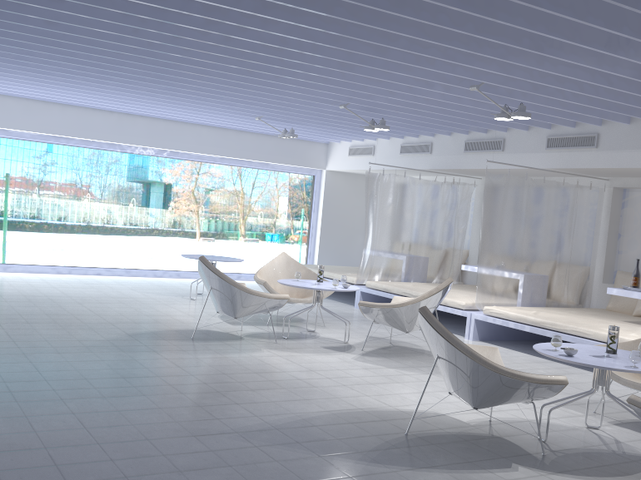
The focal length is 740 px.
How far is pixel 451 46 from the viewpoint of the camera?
509 centimetres

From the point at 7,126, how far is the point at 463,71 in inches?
269

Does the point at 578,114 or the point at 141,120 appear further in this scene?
the point at 141,120

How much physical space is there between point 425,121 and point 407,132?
4.00ft

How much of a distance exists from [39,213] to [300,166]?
4385 millimetres

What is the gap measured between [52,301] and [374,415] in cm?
481

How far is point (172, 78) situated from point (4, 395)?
14.0 feet

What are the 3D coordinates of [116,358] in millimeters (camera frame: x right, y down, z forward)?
(-1538, 900, 5553)

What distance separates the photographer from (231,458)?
3586 millimetres

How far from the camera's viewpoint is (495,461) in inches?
155

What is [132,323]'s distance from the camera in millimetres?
7194

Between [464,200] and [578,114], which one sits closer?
[578,114]

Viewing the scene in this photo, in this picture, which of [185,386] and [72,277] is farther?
[72,277]

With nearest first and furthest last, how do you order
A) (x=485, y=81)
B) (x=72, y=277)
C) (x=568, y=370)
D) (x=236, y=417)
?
1. (x=236, y=417)
2. (x=485, y=81)
3. (x=568, y=370)
4. (x=72, y=277)

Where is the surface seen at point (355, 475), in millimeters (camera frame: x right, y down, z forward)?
(165, 1129, 3515)

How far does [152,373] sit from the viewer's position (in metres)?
5.21

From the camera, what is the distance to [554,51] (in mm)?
5109

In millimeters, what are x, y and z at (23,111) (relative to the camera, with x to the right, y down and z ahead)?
(-4117, -1788, 10256)

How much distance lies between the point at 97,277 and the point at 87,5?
630 cm

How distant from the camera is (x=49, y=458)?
336cm

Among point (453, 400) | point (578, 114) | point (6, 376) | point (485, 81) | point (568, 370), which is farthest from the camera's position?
point (578, 114)

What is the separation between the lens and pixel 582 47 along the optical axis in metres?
5.25

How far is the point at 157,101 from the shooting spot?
9.40 metres
